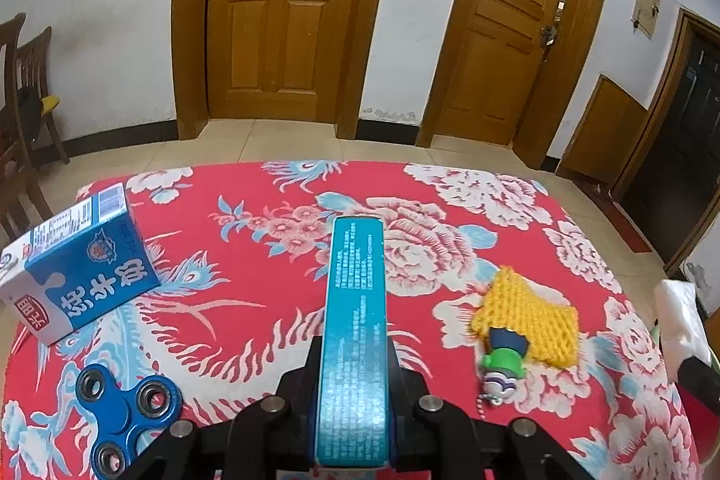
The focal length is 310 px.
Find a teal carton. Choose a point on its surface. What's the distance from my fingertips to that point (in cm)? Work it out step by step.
Where the fingertips would meet: at (355, 347), depth ≈ 13.1 cm
Teal carton: at (354, 315), depth ≈ 9.2 cm
Ahead = object depth - fingertip depth = 9.2 - 13.1 = -3.9 cm
Right of the fingertips ≈ 0.0 cm
Down from the fingertips ≈ -2.0 cm
Distance = √(ahead² + right² + down²) = √((-3.9)² + 0.0² + (-2.0)²) = 4.4 cm
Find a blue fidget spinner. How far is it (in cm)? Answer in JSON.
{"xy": [121, 410], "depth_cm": 10.7}
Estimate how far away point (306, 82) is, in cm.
147.5
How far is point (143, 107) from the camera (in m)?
1.183
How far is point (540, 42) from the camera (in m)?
1.336
